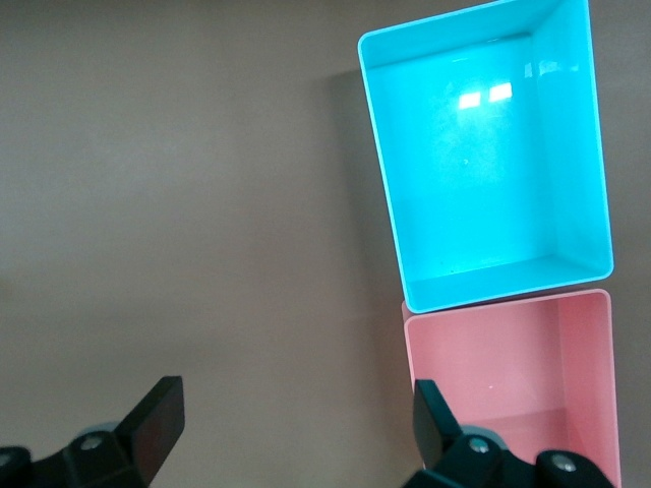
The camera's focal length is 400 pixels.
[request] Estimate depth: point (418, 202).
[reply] 54.9 centimetres
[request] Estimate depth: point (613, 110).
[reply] 51.5 centimetres
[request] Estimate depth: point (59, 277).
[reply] 59.2 centimetres
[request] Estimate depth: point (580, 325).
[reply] 51.5 centimetres
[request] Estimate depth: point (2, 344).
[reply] 61.4 centimetres
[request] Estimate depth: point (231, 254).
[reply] 57.3 centimetres
